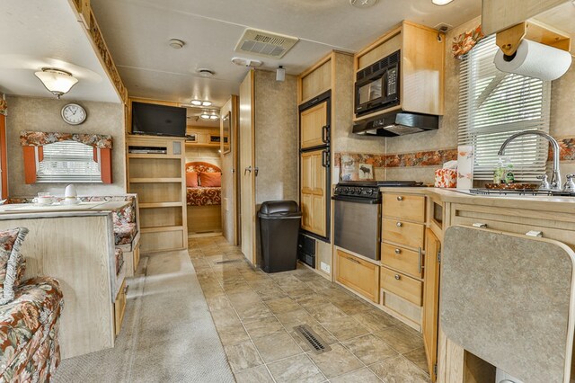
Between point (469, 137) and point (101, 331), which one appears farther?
point (469, 137)

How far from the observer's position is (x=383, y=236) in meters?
2.36

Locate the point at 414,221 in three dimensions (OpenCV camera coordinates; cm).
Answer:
(95, 22, 206)

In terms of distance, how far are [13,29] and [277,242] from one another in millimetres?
2898

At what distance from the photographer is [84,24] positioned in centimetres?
186

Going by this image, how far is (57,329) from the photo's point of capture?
1646 millimetres

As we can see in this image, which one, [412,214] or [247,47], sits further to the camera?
[247,47]

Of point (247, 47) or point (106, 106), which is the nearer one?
point (247, 47)

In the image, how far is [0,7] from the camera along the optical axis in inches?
66.7

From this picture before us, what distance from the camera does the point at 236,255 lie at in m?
4.16

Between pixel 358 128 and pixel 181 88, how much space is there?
295 cm

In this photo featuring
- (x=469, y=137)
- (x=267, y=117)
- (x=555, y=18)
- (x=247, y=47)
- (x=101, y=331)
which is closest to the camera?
(x=555, y=18)

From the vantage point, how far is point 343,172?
9.93 feet

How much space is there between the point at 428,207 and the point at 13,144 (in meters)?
4.76

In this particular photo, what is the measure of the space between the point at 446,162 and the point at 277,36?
1.97 metres

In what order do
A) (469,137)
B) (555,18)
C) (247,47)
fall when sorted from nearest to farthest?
1. (555,18)
2. (469,137)
3. (247,47)

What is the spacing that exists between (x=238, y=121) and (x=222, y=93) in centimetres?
52

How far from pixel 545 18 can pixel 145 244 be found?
4819mm

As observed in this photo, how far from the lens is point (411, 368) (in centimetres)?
166

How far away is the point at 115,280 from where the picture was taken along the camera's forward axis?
1.91 m

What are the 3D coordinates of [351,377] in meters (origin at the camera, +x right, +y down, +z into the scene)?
(0.37, 1.07, 1.59)

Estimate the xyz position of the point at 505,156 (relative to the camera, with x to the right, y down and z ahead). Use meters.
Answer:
(1.62, -0.26, 2.05)

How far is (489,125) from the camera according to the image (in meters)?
2.20
